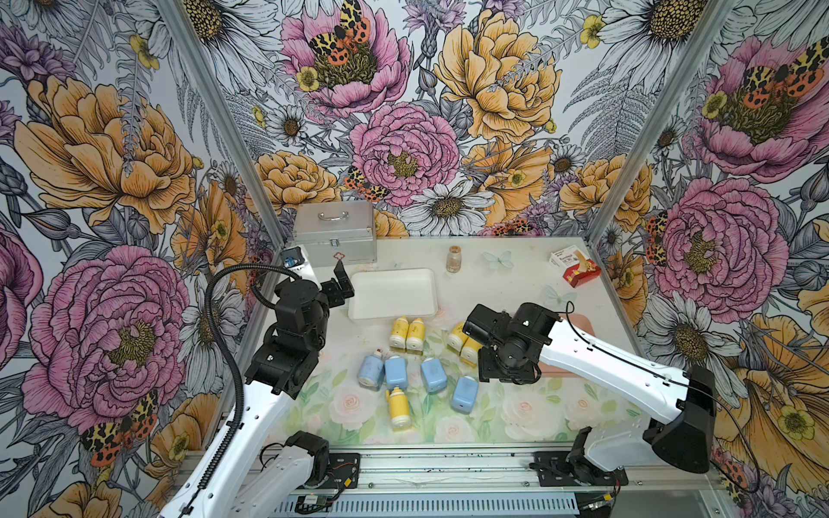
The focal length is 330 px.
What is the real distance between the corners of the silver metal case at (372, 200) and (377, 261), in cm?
21.3
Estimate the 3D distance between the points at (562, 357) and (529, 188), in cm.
75.6
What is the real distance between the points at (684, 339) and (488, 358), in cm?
56.8
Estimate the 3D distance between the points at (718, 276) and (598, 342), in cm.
50.4
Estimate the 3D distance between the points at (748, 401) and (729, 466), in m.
0.169
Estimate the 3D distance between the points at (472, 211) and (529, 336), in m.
0.753
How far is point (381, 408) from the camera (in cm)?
84.9
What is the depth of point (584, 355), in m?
0.471
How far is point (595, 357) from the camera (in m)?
0.468
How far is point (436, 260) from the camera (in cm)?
116.1
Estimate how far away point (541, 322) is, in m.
0.515
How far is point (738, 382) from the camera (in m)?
0.704
